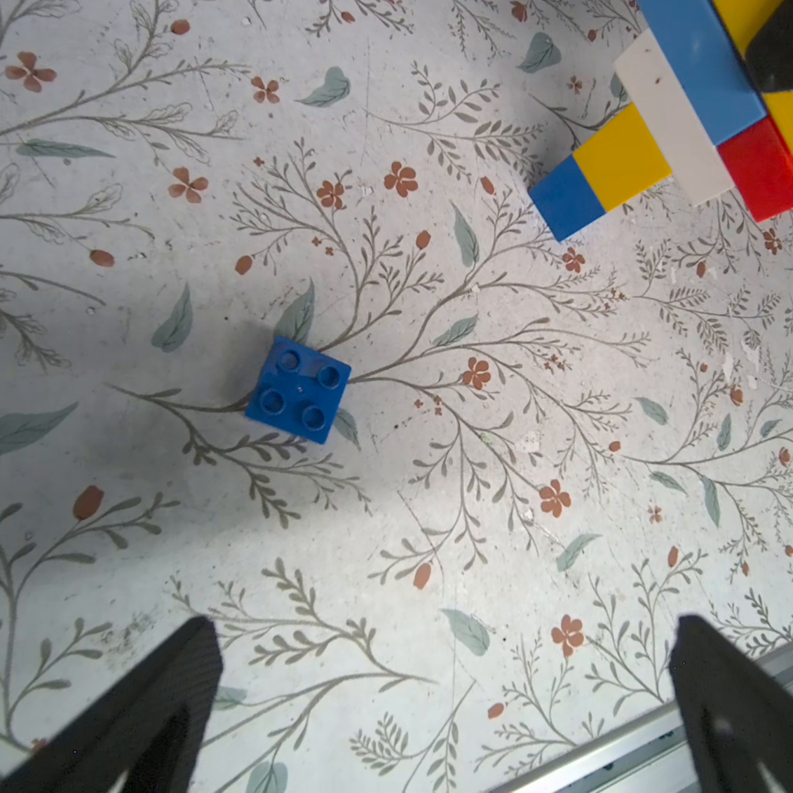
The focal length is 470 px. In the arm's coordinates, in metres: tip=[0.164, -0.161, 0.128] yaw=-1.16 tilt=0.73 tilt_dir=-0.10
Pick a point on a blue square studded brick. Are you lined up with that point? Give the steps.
Blue square studded brick: pixel (299, 391)
Where the gripper would land if it went straight down: (330, 541)
Gap right in the picture: about -0.018 m
Gap up in the picture: about 0.056 m
Picture right, in the arm's axes = (cos(yaw), sin(yaw)) = (cos(-1.16), sin(-1.16)) = (0.399, -0.917)
Picture up, in the arm's axes = (-sin(yaw), cos(yaw)) = (0.917, 0.399)
Move = gap right * picture right + gap up * picture up = -0.018 * (0.399, -0.917) + 0.056 * (0.917, 0.399) = (0.044, 0.039) m
New position = tip + move = (0.164, -0.161) + (0.044, 0.039) = (0.208, -0.122) m
Distance to move = sqrt(0.044^2 + 0.039^2) = 0.059 m
Lined up (within 0.02 m)? 0.059 >= 0.02, so no
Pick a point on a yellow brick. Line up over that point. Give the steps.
Yellow brick: pixel (622, 163)
Where the gripper would land if it went straight down: (330, 541)
Gap right in the picture: about 0.113 m
Gap up in the picture: about 0.154 m
Picture right, in the arm's axes = (cos(yaw), sin(yaw)) = (cos(-1.16), sin(-1.16)) = (0.399, -0.917)
Picture up, in the arm's axes = (-sin(yaw), cos(yaw)) = (0.917, 0.399)
Move = gap right * picture right + gap up * picture up = 0.113 * (0.399, -0.917) + 0.154 * (0.917, 0.399) = (0.186, -0.042) m
New position = tip + move = (0.164, -0.161) + (0.186, -0.042) = (0.350, -0.203) m
Distance to move = sqrt(0.186^2 + (-0.042)^2) = 0.191 m
Lined up before the move (within 0.02 m)? 0.191 >= 0.02, so no
